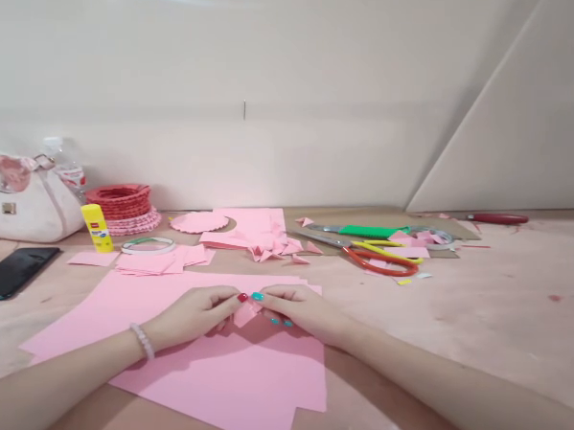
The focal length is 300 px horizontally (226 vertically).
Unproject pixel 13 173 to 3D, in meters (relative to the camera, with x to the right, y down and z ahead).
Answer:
(-0.501, -0.108, 0.480)

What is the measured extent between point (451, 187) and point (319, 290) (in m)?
0.491

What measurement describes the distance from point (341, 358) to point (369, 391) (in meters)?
0.044

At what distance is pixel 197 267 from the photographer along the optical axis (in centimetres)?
46.0

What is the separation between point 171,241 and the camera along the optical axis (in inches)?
21.02

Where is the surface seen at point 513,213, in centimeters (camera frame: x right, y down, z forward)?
(51.7, 0.2, 84.1)

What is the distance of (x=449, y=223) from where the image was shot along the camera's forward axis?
73.1 cm

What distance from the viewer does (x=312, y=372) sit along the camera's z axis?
290 millimetres

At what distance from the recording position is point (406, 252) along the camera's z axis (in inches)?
22.03

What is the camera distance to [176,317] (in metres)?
0.275

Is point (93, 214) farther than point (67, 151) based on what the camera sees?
No

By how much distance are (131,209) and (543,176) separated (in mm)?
854

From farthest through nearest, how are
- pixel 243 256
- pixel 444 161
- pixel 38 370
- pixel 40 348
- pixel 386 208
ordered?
1. pixel 386 208
2. pixel 444 161
3. pixel 243 256
4. pixel 40 348
5. pixel 38 370

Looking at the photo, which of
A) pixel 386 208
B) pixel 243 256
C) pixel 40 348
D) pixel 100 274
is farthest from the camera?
pixel 386 208

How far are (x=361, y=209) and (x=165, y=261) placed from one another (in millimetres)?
476

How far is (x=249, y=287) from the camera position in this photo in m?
0.416

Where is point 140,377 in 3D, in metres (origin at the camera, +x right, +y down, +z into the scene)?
(-0.139, 0.209, 0.246)

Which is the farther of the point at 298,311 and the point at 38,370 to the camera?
the point at 298,311

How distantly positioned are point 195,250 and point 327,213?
13.11 inches

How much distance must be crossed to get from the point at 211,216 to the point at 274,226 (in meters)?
0.154

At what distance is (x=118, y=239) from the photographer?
0.534 metres

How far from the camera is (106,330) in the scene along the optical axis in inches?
12.09
